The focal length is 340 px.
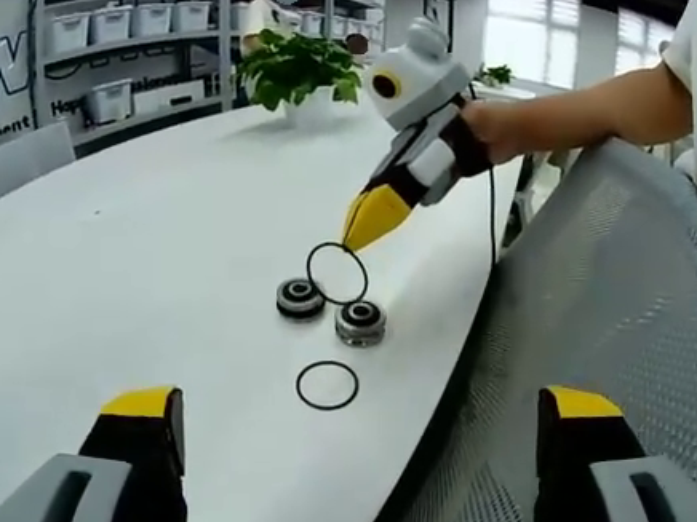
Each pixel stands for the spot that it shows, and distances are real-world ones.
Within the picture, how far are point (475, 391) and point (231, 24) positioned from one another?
2.996 metres

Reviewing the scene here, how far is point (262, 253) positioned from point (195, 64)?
289.7 centimetres

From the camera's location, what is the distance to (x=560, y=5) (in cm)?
338.2

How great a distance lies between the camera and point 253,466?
17.9cm

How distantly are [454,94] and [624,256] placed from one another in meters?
0.172

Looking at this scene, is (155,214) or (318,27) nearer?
(155,214)

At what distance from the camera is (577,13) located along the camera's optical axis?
10.818 ft

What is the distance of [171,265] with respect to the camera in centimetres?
35.6

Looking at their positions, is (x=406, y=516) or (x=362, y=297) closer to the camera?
(x=406, y=516)

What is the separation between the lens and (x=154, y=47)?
1.866m

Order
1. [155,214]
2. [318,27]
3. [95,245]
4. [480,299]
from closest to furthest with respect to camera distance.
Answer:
[480,299]
[95,245]
[155,214]
[318,27]

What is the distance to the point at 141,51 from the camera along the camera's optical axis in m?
1.937

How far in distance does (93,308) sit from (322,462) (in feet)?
0.937

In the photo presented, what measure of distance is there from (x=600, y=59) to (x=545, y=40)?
0.965 m

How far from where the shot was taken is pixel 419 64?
219mm

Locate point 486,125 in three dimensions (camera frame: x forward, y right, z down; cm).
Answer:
(25.1, 11.5, -11.4)

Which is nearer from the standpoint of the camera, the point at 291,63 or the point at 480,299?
the point at 480,299

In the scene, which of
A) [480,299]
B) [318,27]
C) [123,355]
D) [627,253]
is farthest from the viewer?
[318,27]

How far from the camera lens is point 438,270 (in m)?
0.352

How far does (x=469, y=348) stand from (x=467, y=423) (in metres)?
0.091

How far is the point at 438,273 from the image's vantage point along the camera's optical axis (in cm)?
34.6

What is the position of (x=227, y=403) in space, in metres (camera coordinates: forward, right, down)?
(0.217, -0.088, 0.102)

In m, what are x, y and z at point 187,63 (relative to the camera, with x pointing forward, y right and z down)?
(2.328, -1.438, -1.675)
